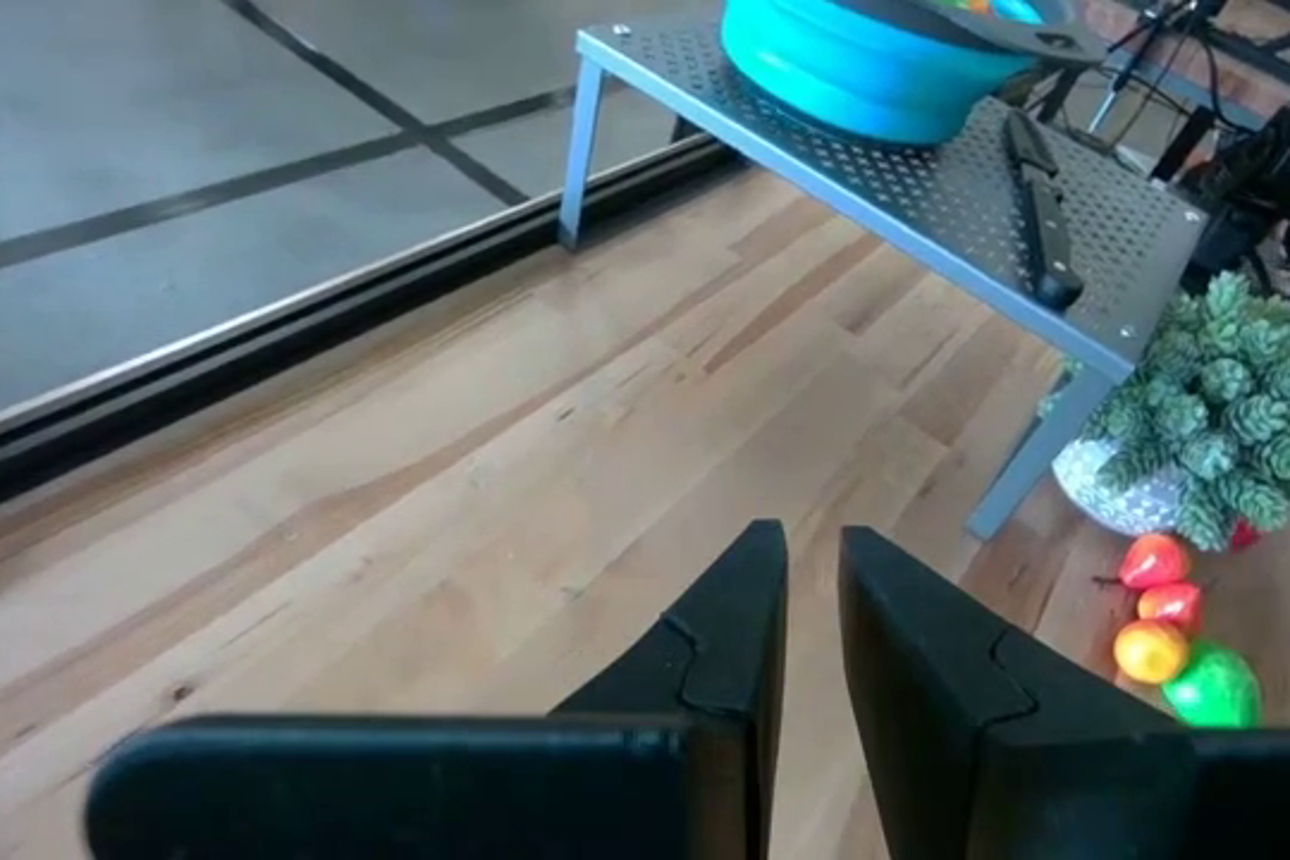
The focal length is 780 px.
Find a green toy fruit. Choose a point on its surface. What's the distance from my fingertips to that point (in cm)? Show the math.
Where the fingertips would meet: pixel (812, 571), depth ~ 11.0 cm
Green toy fruit: pixel (1209, 693), depth ~ 37.4 cm
Ahead = object depth - fingertip depth = 37.4 - 11.0 = 26.4 cm
Right of the fingertips ~ 21.9 cm
Down from the fingertips ~ 10.7 cm
Total distance = sqrt(ahead**2 + right**2 + down**2) = sqrt(26.4**2 + 21.9**2 + 10.7**2) = 35.9 cm
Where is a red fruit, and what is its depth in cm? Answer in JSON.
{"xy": [1157, 562], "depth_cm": 41.9}
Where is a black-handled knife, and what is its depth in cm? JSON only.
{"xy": [1057, 283], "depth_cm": 33.5}
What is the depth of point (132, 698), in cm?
26.7
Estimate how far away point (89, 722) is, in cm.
25.9
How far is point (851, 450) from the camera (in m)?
0.45
